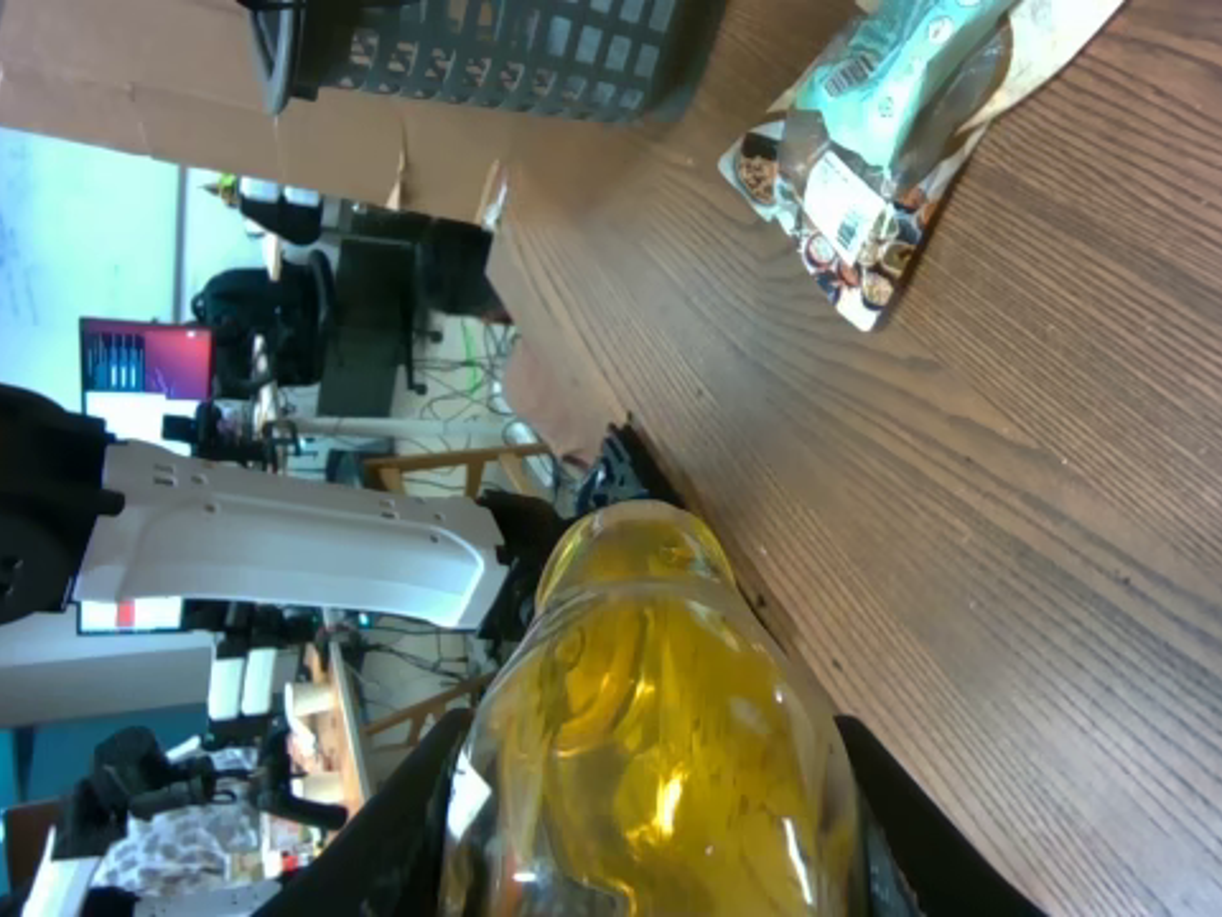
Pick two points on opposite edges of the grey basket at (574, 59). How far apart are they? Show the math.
True size ≈ 29.7 cm
Edge pixels: (258, 61), (703, 61)
Apparent size = 703 − 258 = 445 px
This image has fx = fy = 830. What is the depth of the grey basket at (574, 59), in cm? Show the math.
Depth = focal length × true size / apparent size = 830 × 29.7 / 445 = 55.4 cm
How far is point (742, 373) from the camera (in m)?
0.555
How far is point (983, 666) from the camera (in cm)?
38.5
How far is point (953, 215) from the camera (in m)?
0.409
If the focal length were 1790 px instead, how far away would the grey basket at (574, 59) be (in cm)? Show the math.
Depth = focal length × true size / apparent size = 1790 × 29.7 / 445 = 119.5 cm
